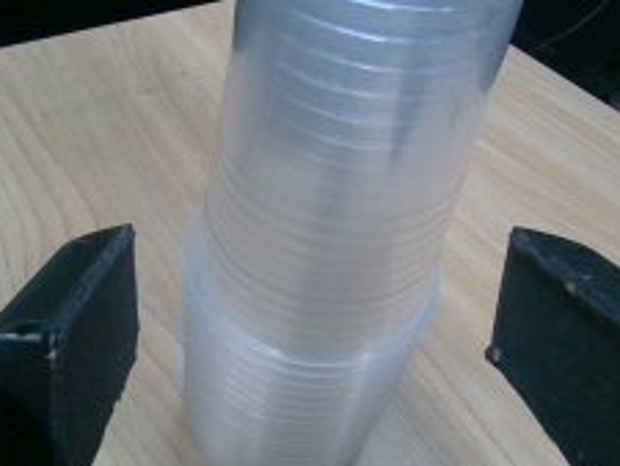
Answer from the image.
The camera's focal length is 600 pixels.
**Question:** How far back from the lens is the surface at column 213, row 329? A rough figure will do.
**Answer:** The depth at the surface at column 213, row 329 is 0.15 meters.

**Question:** If I'm looking through this camera, how far away is the surface at column 450, row 100? A rough figure will do.
**Answer:** The surface at column 450, row 100 has a depth from the camera of 0.11 meters.

**Question:** delta depth the surface at column 593, row 117 vs the surface at column 580, row 439? A rough figure will do.
**Answer:** The surface at column 593, row 117 is farther from the camera than the surface at column 580, row 439 by 0.34 meters.

**Question:** Of the surface at column 398, row 266 and the surface at column 456, row 12, which is a longer way from the camera?
**Answer:** Of the surface at column 398, row 266 and the surface at column 456, row 12, the camera is farther from the surface at column 398, row 266.

**Question:** Roughly how far is the surface at column 213, row 329 from the surface at column 417, row 188 in the actual scene? A rough figure will do.
**Answer:** The straight-line distance between the surface at column 213, row 329 and the surface at column 417, row 188 is 0.06 meters.

**Question:** From where this photo was taken, how far away is the surface at column 417, row 188? A rough figure will do.
**Answer:** The distance between the lens and the surface at column 417, row 188 is 0.12 meters.

